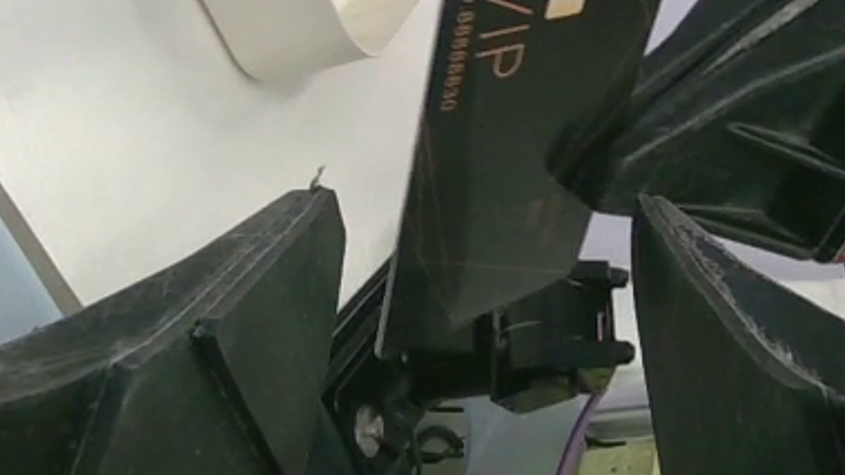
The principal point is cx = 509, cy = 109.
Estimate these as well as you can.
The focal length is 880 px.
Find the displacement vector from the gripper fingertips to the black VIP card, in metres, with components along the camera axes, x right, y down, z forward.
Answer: (0.010, -0.018, 0.011)
